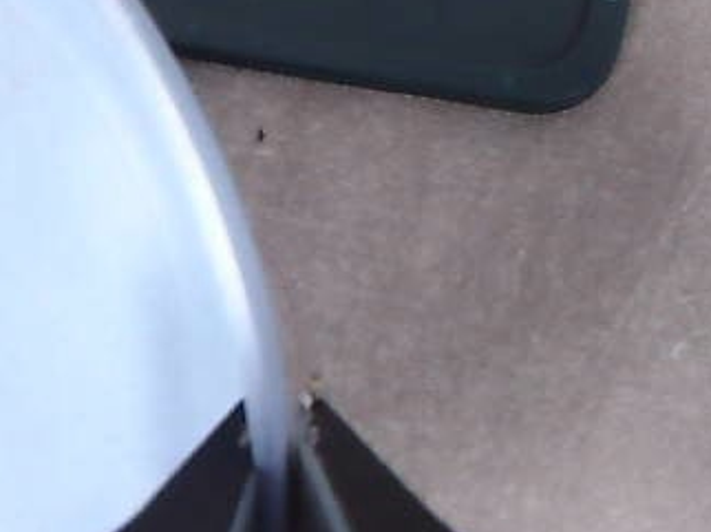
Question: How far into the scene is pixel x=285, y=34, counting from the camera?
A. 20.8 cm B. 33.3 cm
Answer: B

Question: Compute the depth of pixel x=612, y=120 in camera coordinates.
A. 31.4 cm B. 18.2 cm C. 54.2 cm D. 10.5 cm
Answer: A

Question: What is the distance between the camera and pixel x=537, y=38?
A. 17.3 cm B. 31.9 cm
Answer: B

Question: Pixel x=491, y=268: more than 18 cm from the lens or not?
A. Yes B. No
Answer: A

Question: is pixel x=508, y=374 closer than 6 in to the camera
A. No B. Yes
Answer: A

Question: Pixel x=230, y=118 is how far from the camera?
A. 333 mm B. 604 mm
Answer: A

